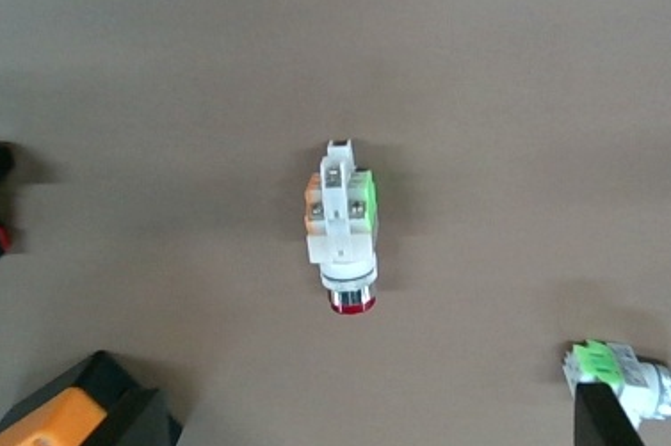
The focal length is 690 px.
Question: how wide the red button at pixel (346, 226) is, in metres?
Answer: 0.032 metres.

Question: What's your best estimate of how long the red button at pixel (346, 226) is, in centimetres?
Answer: 8.4 centimetres.

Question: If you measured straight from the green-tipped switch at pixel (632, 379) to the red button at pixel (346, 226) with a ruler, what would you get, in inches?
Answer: 6.7 inches.

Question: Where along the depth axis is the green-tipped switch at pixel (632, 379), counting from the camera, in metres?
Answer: 0.354 metres.

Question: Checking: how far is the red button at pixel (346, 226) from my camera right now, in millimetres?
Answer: 317 millimetres.

